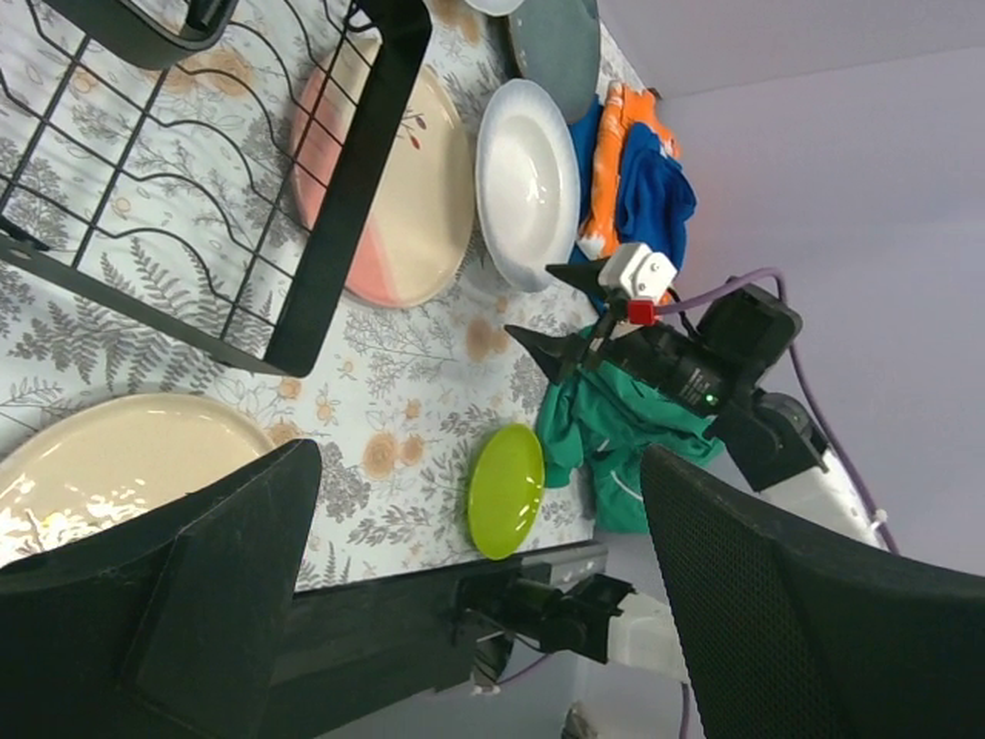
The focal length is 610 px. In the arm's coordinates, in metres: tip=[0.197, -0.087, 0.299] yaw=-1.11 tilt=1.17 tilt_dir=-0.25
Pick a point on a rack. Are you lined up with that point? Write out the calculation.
Rack: at (159, 185)
Going straight down, the gripper lands at: (15, 377)
Offset right in the picture ≈ 0.077 m
Offset up in the picture ≈ 0.108 m
Picture right, in the arm's axes = (cos(yaw), sin(yaw)) = (cos(-1.11), sin(-1.11)) = (0.445, -0.896)
Picture up, in the arm's axes = (-sin(yaw), cos(yaw)) = (0.896, 0.445)
Move = offset right · picture right + offset up · picture up = 0.077 · (0.445, -0.896) + 0.108 · (0.896, 0.445) = (0.131, -0.021) m
Target = tip + move = (0.197, -0.087) + (0.131, -0.021) = (0.328, -0.108) m
Distance to move = √(0.131² + (-0.021)²) = 0.133 m
Lined up (within 0.02 m)? 0.133 ≥ 0.02, so no
